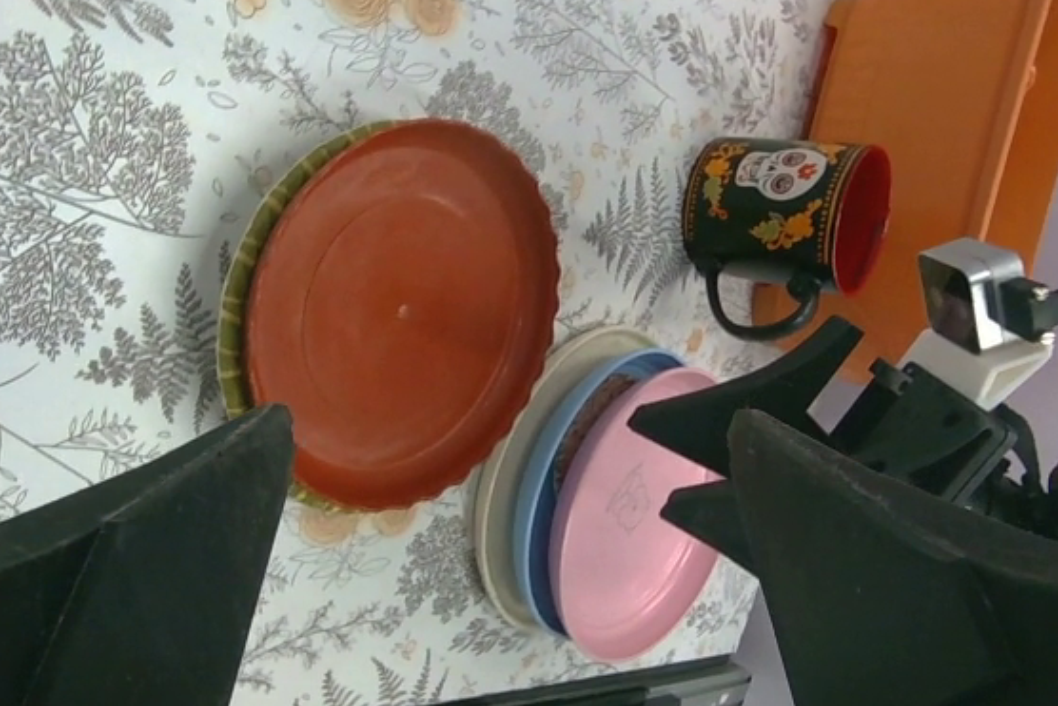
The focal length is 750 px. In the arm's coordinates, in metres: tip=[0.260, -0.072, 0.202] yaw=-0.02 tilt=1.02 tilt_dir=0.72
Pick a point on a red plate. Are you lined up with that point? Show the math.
Red plate: pixel (402, 301)
Where the gripper would land if lowered straight down: (118, 293)
Offset right in the picture ≈ 0.112 m
Offset up in the picture ≈ -0.020 m
Picture right, in the arm's axes = (cos(yaw), sin(yaw)) = (cos(-0.02), sin(-0.02)) = (1.000, -0.020)
Picture up, in the arm's axes = (-sin(yaw), cos(yaw)) = (0.020, 1.000)
Move = offset right × picture right + offset up × picture up = 0.112 × (1.000, -0.020) + (-0.020) × (0.020, 1.000) = (0.112, -0.022) m
New position = tip + move = (0.260, -0.072) + (0.112, -0.022) = (0.372, -0.094) m
Length of the move = √(0.112² + (-0.022)²) = 0.114 m
Lined up (within 0.02 m)? 0.114 ≥ 0.02, so no
